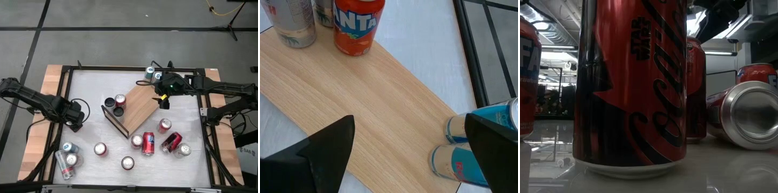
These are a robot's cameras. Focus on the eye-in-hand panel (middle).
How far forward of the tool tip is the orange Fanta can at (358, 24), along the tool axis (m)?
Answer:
0.15m forward.
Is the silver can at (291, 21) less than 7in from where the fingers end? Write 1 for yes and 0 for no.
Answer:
0
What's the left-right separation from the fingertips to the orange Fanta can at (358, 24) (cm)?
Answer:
6cm left, roughly.
